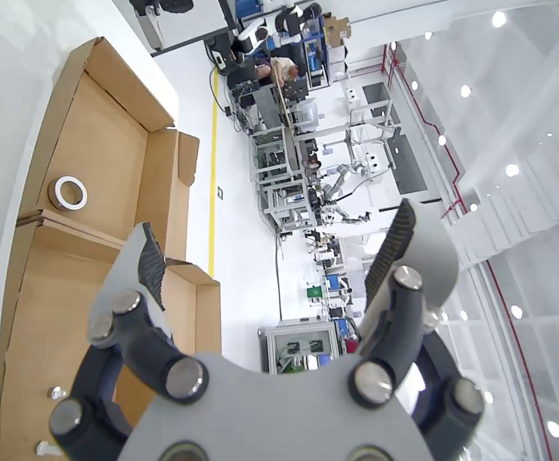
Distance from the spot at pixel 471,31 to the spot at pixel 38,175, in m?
approx 5.962 m
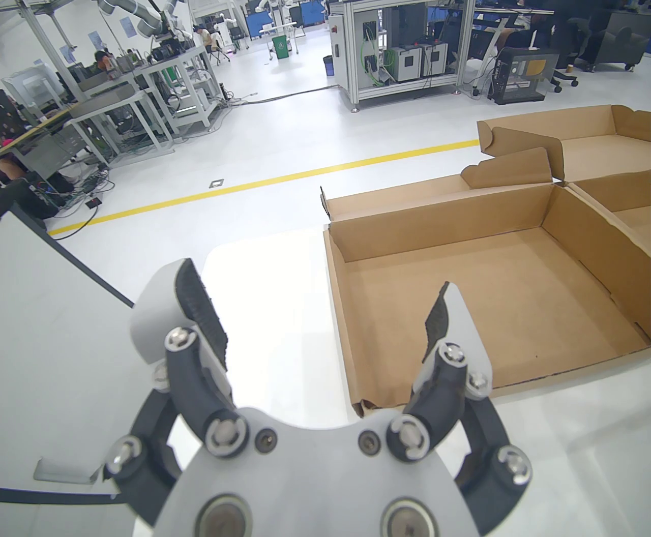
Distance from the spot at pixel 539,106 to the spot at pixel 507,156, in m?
approx 2.762 m
